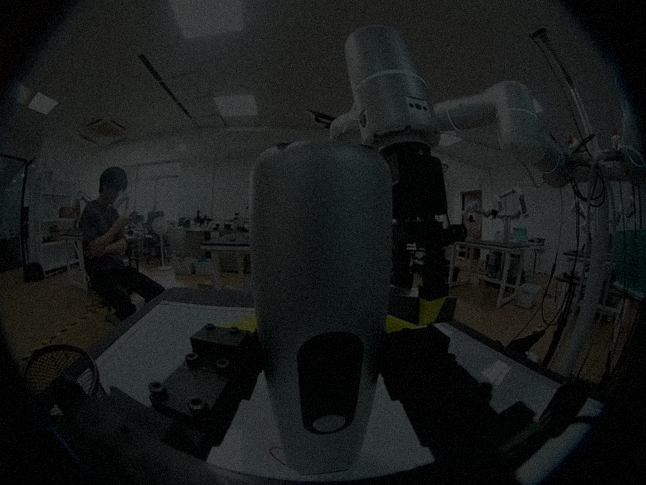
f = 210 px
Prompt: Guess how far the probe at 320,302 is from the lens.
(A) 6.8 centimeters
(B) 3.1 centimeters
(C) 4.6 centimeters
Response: A

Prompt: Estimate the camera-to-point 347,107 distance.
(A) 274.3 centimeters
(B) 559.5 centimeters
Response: A

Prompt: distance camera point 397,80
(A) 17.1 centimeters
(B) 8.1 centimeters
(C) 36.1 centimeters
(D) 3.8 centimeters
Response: A

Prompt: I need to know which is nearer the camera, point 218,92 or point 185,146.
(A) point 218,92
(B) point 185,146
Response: A

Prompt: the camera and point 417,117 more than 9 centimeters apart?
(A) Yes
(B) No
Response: A

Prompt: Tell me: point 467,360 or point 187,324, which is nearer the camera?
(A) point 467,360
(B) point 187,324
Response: A

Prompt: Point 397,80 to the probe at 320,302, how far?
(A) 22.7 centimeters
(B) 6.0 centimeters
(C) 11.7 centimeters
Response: A

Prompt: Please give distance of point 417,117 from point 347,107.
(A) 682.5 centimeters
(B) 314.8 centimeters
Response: B

